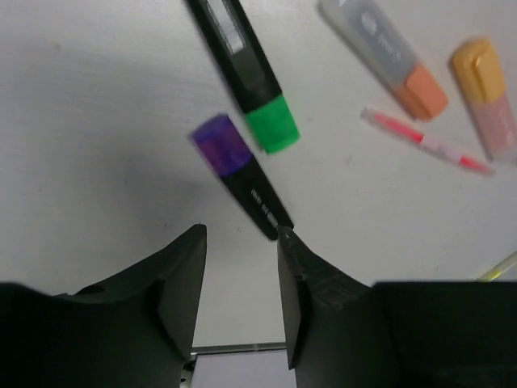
Give me the fingertip distance to the black-green marker near (245, 73). Report lengths in centimeters. Approximately 9.0 cm.
Give me the fingertip distance to the thin pink pen near (428, 144). Report lengths in centimeters. Approximately 18.5 cm.
Give me the fingertip distance to the orange-capped highlighter near (388, 56). Report lengths in centimeters. Approximately 14.5 cm.
Give me the fingertip distance to the orange-pink highlighter near (485, 98). Report lengths in centimeters. Approximately 21.1 cm.
Give me the fingertip distance to the purple marker near (242, 181). Report lengths in centimeters. Approximately 6.5 cm.
